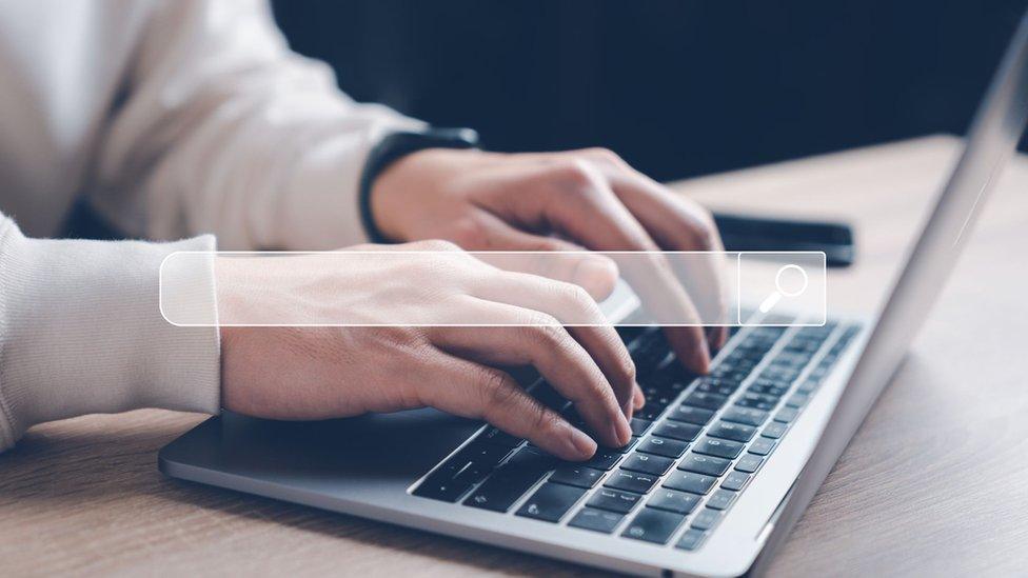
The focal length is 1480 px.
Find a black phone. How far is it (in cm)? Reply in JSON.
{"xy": [787, 236], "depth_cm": 88.6}
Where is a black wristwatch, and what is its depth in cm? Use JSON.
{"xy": [398, 152], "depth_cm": 82.9}
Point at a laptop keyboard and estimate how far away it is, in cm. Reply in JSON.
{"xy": [663, 445], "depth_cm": 58.2}
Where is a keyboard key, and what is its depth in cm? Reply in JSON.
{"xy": [511, 480], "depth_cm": 55.2}
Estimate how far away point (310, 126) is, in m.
0.884
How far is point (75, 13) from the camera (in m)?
0.887
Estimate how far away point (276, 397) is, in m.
0.581
